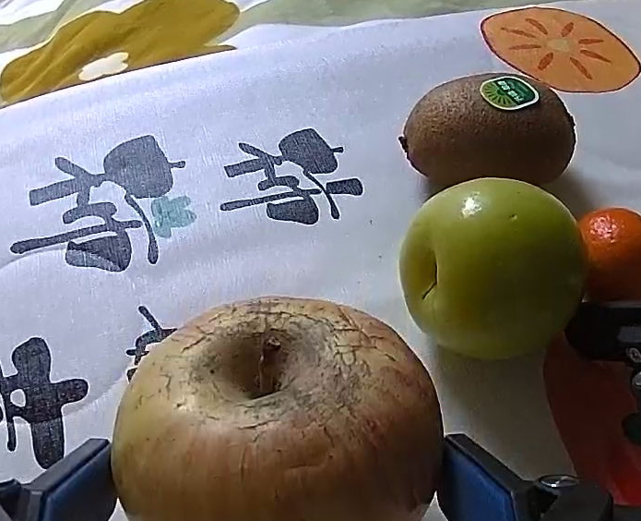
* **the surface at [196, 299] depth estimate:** 8.7 inches.
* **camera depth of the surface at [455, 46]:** 12.7 inches.
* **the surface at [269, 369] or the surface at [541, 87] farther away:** The surface at [541, 87].
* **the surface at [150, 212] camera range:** 9.7 inches.
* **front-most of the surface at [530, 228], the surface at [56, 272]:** The surface at [530, 228].
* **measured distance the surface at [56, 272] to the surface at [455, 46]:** 8.4 inches.
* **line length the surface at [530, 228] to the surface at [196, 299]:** 4.2 inches.
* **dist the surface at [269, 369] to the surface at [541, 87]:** 6.5 inches.
